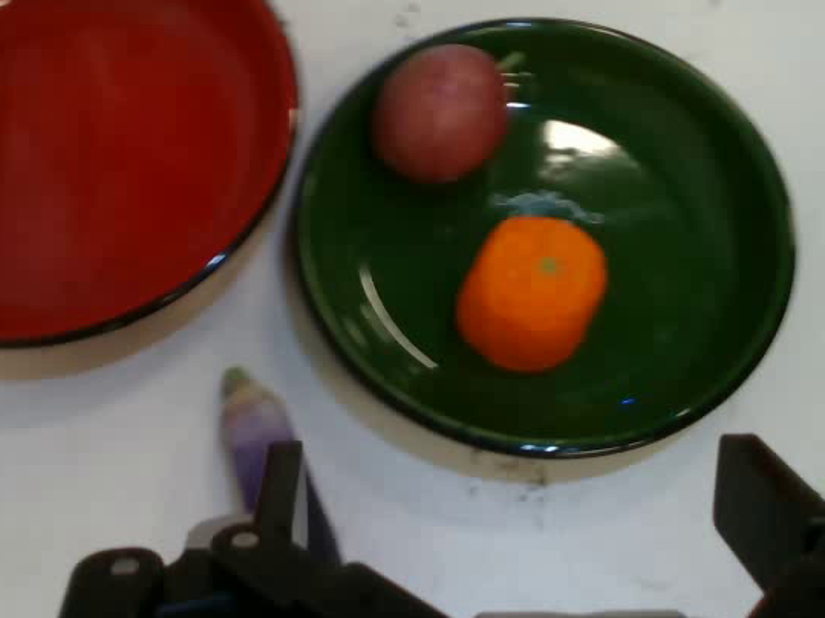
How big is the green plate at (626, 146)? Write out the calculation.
True size ≈ 22.0 cm
Edges: (296, 237), (792, 237)
Size in pixels = 792 − 296 = 496 px
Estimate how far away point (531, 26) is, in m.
0.461
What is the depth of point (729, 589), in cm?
37.9
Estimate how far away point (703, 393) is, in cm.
38.5
